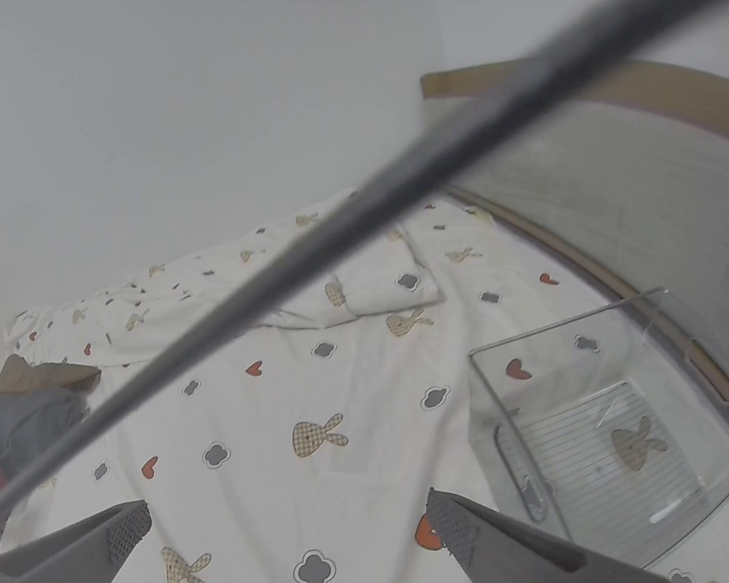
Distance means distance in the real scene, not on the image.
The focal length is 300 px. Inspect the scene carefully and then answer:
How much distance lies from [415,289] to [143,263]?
3.445 ft

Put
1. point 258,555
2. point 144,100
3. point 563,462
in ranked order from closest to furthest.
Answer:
point 258,555, point 563,462, point 144,100

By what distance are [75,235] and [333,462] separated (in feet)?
4.21

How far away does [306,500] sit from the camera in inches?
12.46

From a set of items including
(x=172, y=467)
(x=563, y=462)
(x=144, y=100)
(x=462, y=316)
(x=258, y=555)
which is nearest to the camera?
(x=258, y=555)

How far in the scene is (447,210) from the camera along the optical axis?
101.6 centimetres

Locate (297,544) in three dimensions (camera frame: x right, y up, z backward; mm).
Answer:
(-64, -289, -270)

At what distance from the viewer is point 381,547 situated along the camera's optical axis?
0.26 meters

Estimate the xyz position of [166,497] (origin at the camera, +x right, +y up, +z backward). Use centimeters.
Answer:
(-28.7, -30.3, -32.1)

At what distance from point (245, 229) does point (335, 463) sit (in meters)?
0.95

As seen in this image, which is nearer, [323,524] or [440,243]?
[323,524]

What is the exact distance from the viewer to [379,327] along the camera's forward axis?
58.1 centimetres

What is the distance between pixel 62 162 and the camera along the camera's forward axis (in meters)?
0.75

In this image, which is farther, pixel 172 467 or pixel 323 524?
pixel 172 467

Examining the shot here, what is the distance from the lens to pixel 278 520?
0.30 meters

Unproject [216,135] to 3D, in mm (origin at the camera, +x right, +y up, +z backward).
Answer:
(-471, 554, -927)

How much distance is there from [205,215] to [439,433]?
1.05m

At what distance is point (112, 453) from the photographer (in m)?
0.39

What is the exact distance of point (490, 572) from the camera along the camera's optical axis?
0.192 feet

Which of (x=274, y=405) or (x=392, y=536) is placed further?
(x=274, y=405)

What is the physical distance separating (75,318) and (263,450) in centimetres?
100.7

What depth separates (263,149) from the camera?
999mm

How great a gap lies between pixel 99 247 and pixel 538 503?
1420mm
